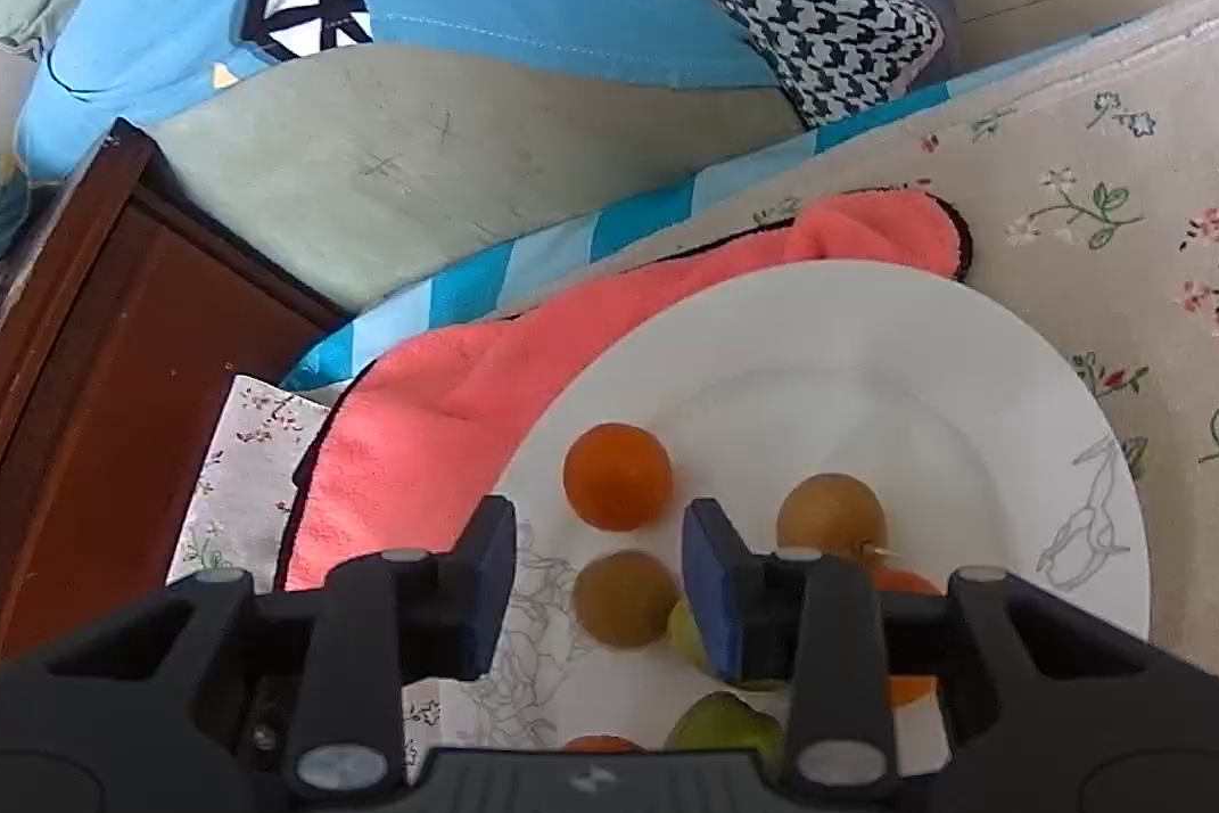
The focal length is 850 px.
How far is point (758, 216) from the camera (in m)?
0.303
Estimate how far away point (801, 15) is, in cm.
39.4
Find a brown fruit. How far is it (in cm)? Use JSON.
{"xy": [624, 598], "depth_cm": 21.4}
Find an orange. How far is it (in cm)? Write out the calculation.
Pixel: (617, 469)
Edges: (562, 477), (673, 477)
Span in pixels = 673 - 562 = 111 px
True span ≈ 3.2 cm
Depth = focal length · true span / span in pixels = 850 · 3.2 / 111 = 24.5 cm
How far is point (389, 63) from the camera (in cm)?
33.8
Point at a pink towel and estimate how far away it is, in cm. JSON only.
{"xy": [428, 428], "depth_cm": 31.8}
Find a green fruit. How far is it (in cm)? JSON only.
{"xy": [718, 721], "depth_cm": 17.7}
